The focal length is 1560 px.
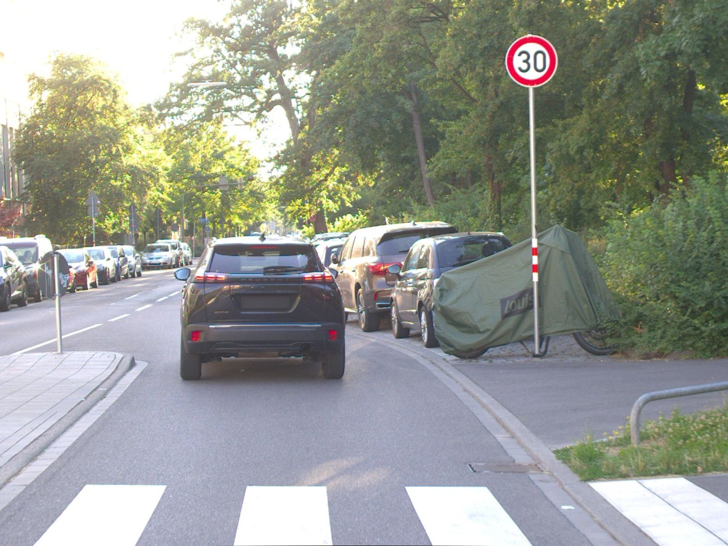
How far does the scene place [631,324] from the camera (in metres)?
18.4

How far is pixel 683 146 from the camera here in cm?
2528

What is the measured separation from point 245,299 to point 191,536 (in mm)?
7661

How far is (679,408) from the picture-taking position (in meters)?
13.2

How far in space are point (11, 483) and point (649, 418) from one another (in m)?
5.40

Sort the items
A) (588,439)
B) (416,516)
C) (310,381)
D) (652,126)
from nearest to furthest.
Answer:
(416,516) → (588,439) → (310,381) → (652,126)

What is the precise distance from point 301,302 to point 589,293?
4079mm

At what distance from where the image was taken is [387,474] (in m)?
10.5

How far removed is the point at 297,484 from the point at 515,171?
79.2 feet

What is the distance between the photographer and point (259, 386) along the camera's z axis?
53.5 ft

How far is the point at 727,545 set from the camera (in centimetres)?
789

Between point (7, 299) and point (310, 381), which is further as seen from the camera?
point (7, 299)

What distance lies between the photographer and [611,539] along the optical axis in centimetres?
828

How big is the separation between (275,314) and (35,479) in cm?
576

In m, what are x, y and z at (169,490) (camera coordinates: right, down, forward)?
(-1.22, 1.35, 9.75)

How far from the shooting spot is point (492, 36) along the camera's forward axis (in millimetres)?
26128

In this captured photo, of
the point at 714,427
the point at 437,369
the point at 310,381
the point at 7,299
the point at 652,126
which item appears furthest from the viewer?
the point at 7,299

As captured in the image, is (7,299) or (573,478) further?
(7,299)

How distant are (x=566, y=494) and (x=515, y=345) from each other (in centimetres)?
886

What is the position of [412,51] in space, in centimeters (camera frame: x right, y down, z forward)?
(100, -459, 3253)

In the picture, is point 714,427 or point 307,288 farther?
point 307,288

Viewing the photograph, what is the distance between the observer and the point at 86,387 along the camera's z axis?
633 inches

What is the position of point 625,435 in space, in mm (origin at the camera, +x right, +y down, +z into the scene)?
(1993, 1233, 11927)
